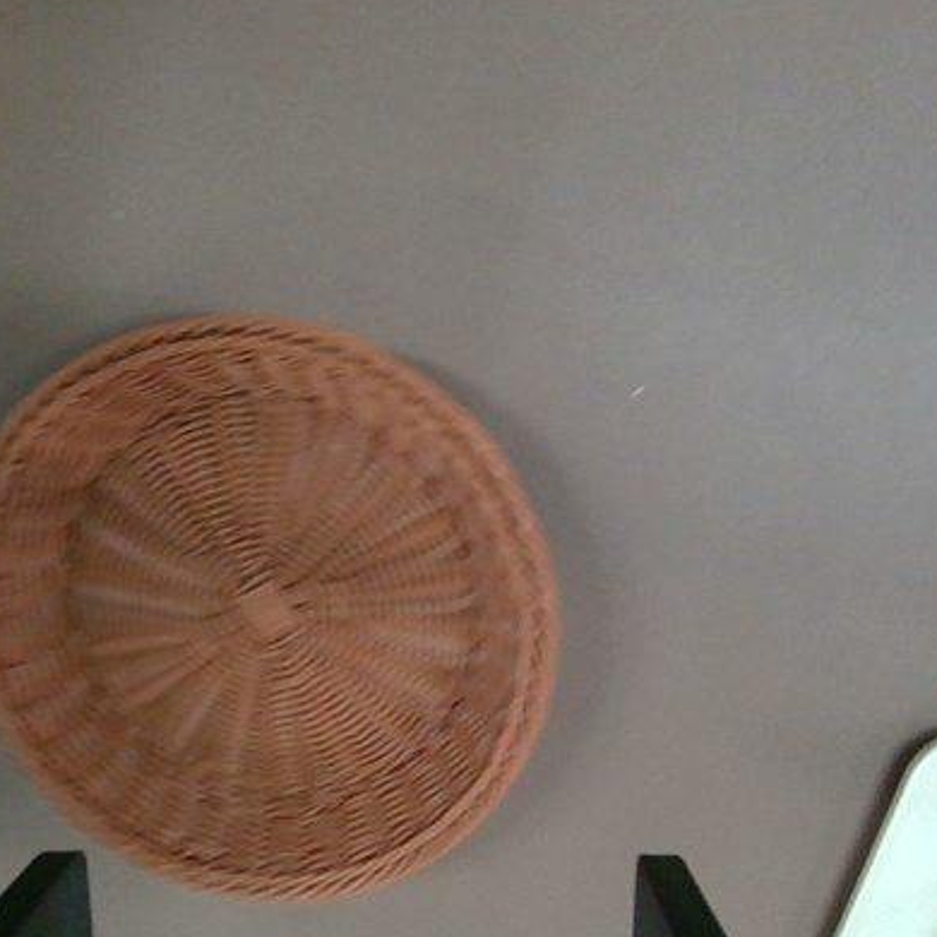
What is the Euclidean distance from the gripper fingertips to the basket @ (258, 606)? Measure in cm.
=> 32.8
